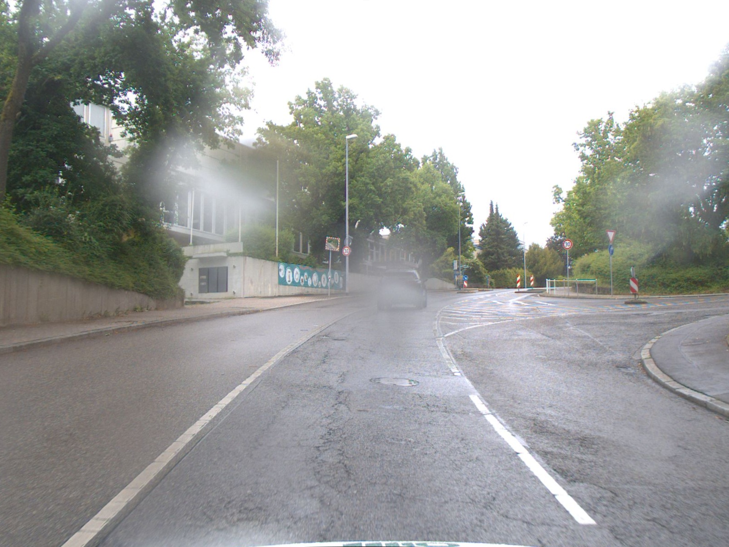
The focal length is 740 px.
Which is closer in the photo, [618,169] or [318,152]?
[618,169]

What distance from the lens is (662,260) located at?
44.4 metres

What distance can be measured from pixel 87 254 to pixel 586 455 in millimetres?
18023

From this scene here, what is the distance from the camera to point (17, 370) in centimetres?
1094

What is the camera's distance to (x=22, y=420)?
7375 millimetres

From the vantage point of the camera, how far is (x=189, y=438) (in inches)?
265

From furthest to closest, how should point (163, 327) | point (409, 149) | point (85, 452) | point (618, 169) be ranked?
point (409, 149)
point (618, 169)
point (163, 327)
point (85, 452)

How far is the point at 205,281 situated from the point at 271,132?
14561 millimetres

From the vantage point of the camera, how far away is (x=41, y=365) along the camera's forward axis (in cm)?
1144

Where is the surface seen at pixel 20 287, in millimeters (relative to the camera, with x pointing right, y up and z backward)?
(-8110, -317, -17319)

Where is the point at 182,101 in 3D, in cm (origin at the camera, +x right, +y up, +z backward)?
(-631, 570, -2554)

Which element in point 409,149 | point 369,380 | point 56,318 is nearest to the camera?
point 369,380

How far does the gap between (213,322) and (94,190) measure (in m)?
6.48

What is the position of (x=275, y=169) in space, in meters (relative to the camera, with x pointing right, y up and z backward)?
(-6.44, 7.17, -53.41)

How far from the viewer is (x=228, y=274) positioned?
4617cm

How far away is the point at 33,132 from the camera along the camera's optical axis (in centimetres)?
2408

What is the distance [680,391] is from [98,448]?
26.4ft

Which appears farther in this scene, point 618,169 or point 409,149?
point 409,149

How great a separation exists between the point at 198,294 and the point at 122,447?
40.8 m

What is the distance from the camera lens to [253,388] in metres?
9.80

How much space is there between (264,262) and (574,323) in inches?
1150

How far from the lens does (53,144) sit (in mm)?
22601

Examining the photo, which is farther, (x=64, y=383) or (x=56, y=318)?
(x=56, y=318)
